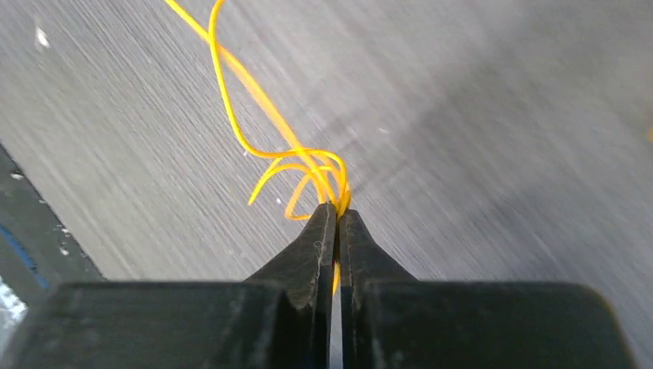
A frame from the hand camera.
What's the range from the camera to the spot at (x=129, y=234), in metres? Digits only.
0.301
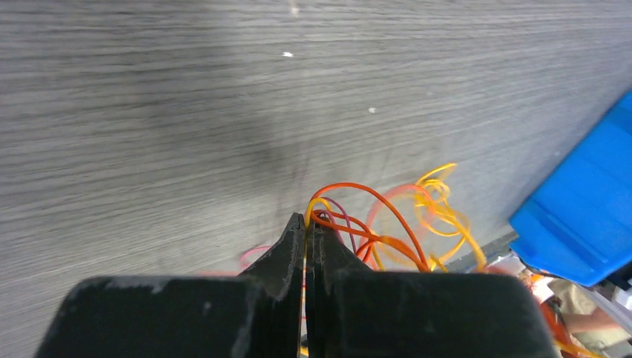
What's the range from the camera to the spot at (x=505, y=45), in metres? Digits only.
0.169
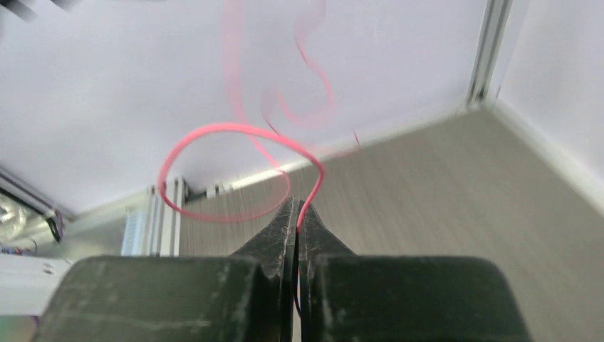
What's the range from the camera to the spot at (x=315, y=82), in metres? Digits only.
0.623
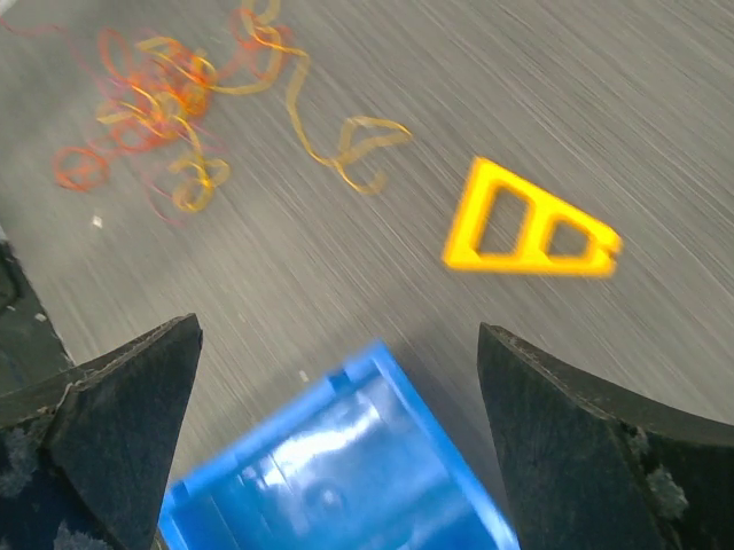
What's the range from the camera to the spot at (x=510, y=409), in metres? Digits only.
0.121
